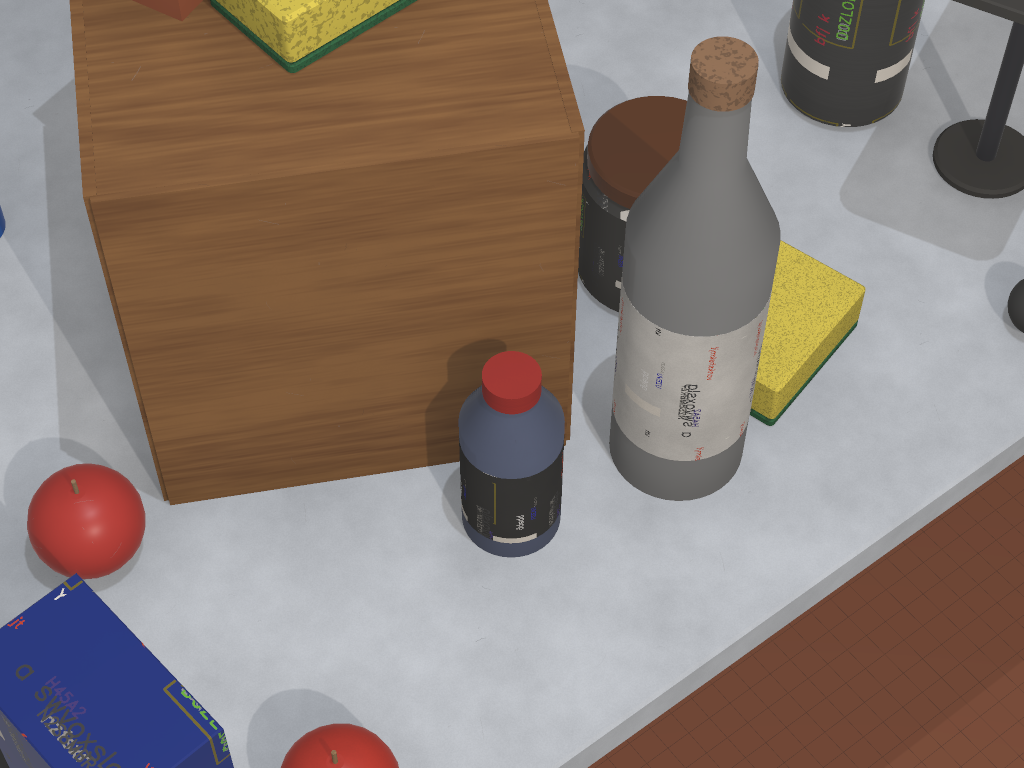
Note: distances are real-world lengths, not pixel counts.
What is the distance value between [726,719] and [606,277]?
649mm

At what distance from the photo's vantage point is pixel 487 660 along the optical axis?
1.004m

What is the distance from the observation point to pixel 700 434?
101.1 cm

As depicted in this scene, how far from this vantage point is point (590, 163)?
3.518 ft

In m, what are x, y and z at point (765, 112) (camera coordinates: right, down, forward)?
(0.165, -0.177, 1.240)

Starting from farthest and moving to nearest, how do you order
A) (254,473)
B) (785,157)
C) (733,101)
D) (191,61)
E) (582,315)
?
(785,157) → (582,315) → (254,473) → (191,61) → (733,101)

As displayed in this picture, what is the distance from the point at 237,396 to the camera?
992 mm

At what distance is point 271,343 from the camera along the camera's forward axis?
961 mm

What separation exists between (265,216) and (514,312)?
0.504ft

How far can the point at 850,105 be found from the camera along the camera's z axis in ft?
3.965

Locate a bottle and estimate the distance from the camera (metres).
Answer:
[695, 293], 0.915 metres

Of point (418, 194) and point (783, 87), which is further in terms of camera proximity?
point (783, 87)

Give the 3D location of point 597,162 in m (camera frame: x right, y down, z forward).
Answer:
(0.048, -0.124, 1.067)

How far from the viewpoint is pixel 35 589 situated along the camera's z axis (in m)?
1.028

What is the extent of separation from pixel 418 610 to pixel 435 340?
0.489ft

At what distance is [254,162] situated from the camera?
34.31 inches

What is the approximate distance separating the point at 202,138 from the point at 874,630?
0.998 meters

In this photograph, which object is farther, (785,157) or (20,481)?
(785,157)
